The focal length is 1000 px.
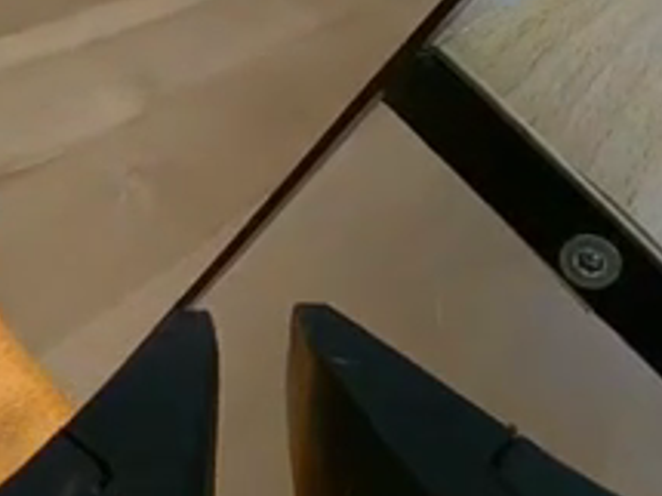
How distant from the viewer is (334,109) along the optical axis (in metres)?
0.42

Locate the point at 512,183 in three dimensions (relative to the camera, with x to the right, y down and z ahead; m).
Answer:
(0.024, -0.009, 0.142)

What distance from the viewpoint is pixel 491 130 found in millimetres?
141

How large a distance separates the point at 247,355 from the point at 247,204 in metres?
0.06

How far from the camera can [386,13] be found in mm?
496

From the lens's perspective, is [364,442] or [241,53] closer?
[364,442]

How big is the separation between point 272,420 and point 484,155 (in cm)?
17.0

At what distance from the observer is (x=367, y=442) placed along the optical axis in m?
0.08

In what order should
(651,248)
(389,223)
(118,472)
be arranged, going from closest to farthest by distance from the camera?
(118,472) → (651,248) → (389,223)

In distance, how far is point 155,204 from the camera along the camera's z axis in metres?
0.32

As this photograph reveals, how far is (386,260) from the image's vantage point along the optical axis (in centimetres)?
37.7

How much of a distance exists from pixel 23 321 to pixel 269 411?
0.08m

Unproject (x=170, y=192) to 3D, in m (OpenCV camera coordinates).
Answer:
(-0.053, -0.018, 0.324)

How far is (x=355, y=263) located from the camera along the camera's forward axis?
36.4 centimetres

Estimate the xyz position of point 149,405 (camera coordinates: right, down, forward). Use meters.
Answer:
(-0.014, 0.012, 0.078)

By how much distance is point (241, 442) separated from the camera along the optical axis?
0.928 feet

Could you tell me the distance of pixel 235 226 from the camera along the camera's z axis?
33.4cm

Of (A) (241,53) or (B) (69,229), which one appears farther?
(A) (241,53)

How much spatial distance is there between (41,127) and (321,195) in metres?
0.11

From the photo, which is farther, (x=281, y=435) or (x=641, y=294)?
(x=281, y=435)

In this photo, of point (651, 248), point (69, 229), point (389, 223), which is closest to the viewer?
point (651, 248)

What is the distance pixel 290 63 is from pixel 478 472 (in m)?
0.36

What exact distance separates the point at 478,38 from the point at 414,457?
0.09 m
